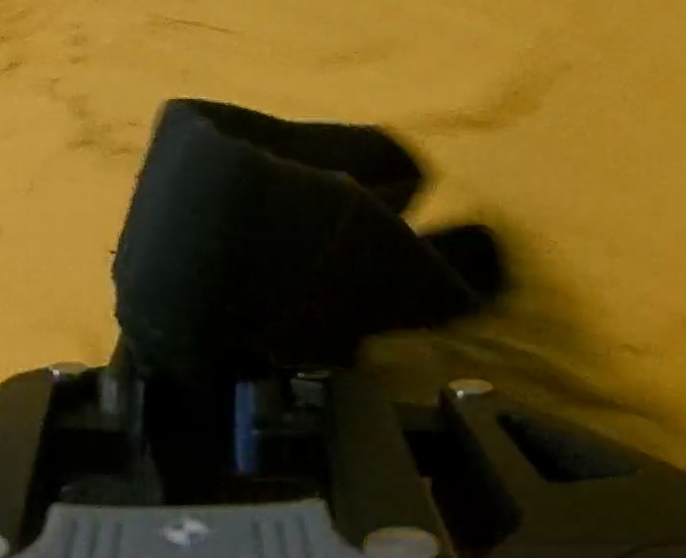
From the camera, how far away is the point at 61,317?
415mm

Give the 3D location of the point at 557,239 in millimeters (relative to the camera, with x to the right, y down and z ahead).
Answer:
(81, -12, 268)

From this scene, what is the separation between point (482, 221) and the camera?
0.295 metres

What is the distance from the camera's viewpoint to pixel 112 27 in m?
0.705

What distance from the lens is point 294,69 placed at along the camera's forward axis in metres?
0.459

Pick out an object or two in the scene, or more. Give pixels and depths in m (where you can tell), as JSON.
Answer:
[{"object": "pants", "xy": [257, 249]}, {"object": "bedspread", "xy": [541, 43], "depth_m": 0.343}]

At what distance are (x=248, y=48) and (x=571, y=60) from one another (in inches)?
10.71

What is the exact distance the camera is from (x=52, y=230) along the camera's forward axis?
1.590ft

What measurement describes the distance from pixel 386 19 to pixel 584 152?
20.1 cm

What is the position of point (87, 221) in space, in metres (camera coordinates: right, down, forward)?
(-0.170, -0.037, 0.468)

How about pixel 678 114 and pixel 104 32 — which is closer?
pixel 678 114

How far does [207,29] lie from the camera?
581 millimetres

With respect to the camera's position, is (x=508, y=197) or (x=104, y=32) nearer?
(x=508, y=197)

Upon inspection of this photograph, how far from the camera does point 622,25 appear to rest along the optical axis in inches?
12.55

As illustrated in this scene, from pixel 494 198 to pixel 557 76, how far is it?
0.245 ft

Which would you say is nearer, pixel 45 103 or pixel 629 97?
pixel 629 97

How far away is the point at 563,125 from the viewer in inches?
11.96

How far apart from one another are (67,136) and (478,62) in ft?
1.233
